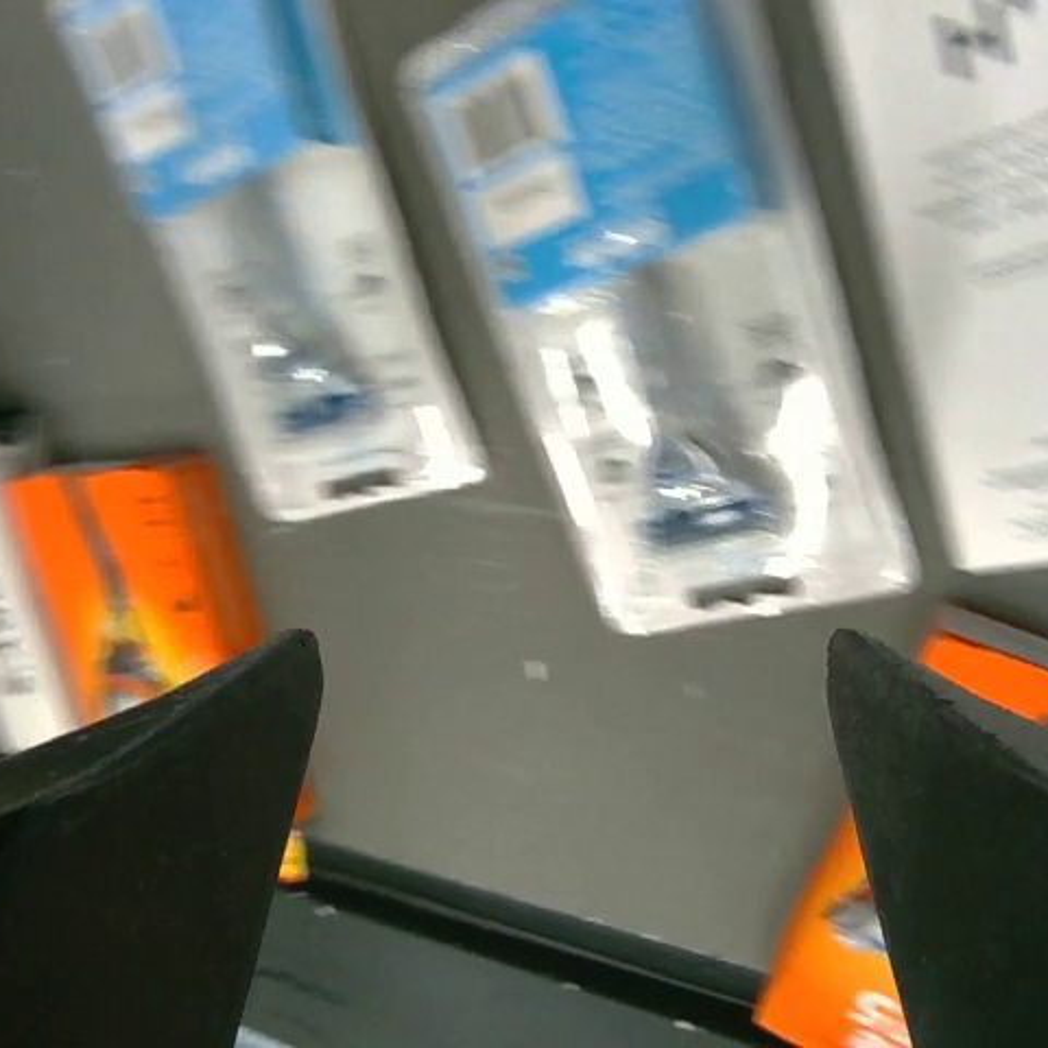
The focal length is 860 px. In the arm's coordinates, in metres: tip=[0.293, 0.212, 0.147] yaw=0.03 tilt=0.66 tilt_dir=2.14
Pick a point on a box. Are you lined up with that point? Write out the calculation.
Box: at (828, 998)
Where the gripper would land if it went straight down: (732, 476)
Offset right in the picture ≈ 0.047 m
Offset up in the picture ≈ -0.186 m
Picture right, in the arm's axes = (cos(yaw), sin(yaw)) = (cos(0.03), sin(0.03)) = (1.000, 0.030)
Picture up, in the arm's axes = (-sin(yaw), cos(yaw)) = (-0.030, 1.000)
Move = offset right × picture right + offset up × picture up = 0.047 × (1.000, 0.030) + (-0.186) × (-0.030, 1.000) = (0.053, -0.185) m
New position = tip + move = (0.293, 0.212) + (0.053, -0.185) = (0.346, 0.027) m
Distance to move = √(0.053² + (-0.185)²) = 0.192 m
Lined up (within 0.02 m)? 0.192 ≥ 0.02, so no
